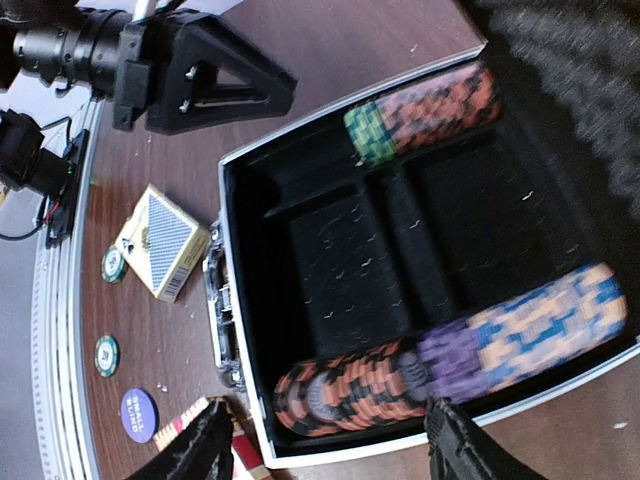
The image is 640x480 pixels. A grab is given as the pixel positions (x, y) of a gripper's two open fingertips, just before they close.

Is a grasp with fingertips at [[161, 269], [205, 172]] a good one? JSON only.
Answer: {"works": false, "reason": "finger_hits_object"}

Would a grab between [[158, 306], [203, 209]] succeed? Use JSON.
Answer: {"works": true}

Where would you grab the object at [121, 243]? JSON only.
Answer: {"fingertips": [[139, 282], [187, 197]]}

